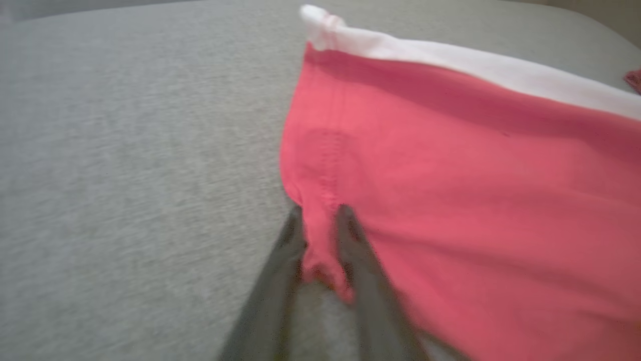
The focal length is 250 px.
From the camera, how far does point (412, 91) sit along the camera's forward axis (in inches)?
5.14

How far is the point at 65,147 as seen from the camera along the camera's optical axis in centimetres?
9.7

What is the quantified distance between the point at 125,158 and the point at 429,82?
0.484 feet

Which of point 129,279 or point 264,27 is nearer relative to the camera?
point 129,279

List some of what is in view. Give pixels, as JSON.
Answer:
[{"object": "shorts", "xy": [450, 200]}]

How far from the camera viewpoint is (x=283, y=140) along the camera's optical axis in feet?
0.371

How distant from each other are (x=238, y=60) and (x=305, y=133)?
65 mm

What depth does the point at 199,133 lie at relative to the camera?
4.30 inches

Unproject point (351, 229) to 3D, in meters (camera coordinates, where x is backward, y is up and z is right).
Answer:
(-0.087, -0.014, 0.011)

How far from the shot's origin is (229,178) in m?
0.101

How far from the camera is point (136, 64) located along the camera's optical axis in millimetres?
125

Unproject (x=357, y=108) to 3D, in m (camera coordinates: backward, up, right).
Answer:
(-0.125, 0.042, 0.019)

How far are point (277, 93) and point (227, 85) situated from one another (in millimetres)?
26

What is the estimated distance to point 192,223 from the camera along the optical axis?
0.091 metres

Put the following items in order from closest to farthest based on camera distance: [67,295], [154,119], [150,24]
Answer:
[67,295], [154,119], [150,24]

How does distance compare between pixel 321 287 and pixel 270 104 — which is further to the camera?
pixel 270 104

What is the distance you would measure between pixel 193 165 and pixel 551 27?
0.393m

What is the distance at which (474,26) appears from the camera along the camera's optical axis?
212 millimetres
